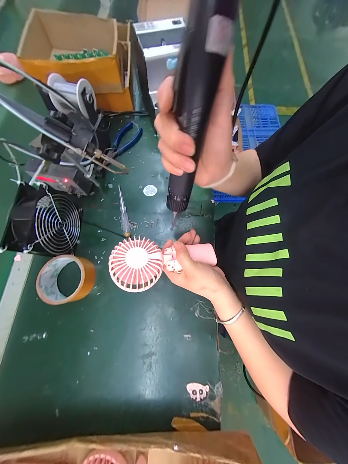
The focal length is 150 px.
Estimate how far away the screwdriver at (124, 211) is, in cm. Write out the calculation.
Opposite edges: (118, 185), (128, 238)
Actual size across the line of sight ≈ 13.0 cm
Size in the image = √((128 − 118)² + (238 − 185)²) = 54 px
Distance = focal length × actual size / size in the image = 150 × 13.0 / 54 = 36.1 cm
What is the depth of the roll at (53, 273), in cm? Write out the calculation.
Opposite edges: (36, 279), (95, 279)
Actual size across the line of sight ≈ 12.0 cm
Size in the image = 95 − 36 = 59 px
Distance = focal length × actual size / size in the image = 150 × 12.0 / 59 = 30.5 cm
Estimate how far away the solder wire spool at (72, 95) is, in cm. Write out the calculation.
Opposite edges: (49, 96), (95, 96)
Actual size across the line of sight ≈ 9.9 cm
Size in the image = 95 − 49 = 46 px
Distance = focal length × actual size / size in the image = 150 × 9.9 / 46 = 32.3 cm
